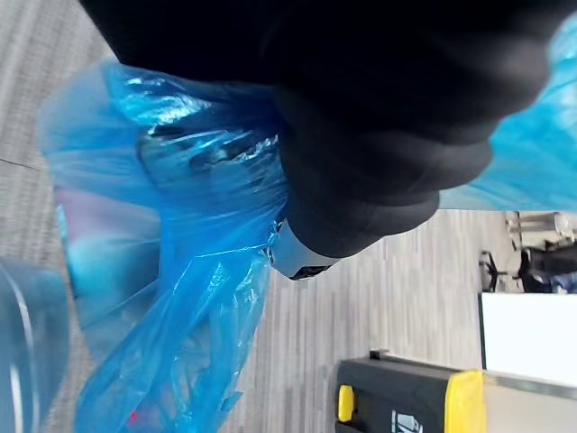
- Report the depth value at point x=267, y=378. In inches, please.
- Approximately 31.5in.
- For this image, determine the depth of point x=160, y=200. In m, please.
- Estimated at 0.111m.
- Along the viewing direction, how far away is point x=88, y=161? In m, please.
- Maybe 0.109m.
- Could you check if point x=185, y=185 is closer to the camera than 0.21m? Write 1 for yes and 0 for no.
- 1
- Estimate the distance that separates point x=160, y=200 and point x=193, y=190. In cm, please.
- About 1.8cm.
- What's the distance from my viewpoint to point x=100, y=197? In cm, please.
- The depth is 11.6cm.
